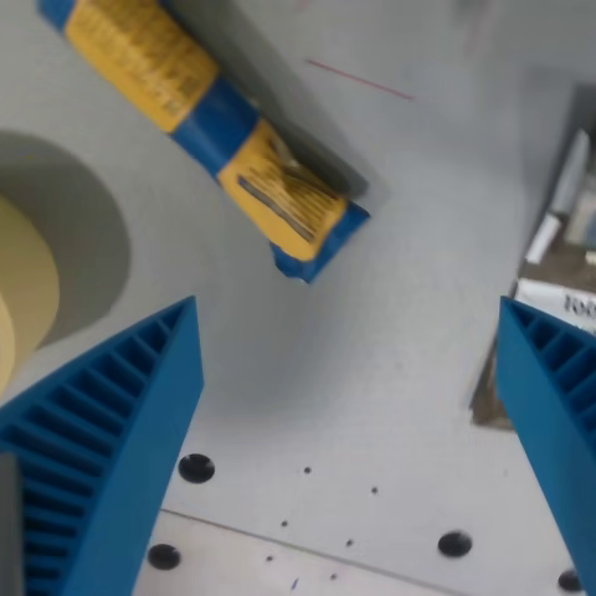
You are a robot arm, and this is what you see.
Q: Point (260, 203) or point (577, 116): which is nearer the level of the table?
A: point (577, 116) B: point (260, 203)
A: A
